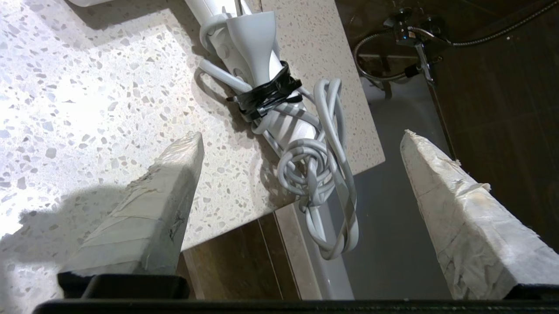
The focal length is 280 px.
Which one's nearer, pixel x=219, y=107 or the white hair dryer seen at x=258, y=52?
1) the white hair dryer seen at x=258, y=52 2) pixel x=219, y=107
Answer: 1) the white hair dryer seen at x=258, y=52
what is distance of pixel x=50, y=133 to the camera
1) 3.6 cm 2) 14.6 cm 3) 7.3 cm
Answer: 2) 14.6 cm
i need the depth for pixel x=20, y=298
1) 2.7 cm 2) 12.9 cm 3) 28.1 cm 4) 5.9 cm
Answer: 2) 12.9 cm
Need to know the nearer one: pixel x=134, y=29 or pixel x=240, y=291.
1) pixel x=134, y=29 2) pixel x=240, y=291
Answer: 1) pixel x=134, y=29
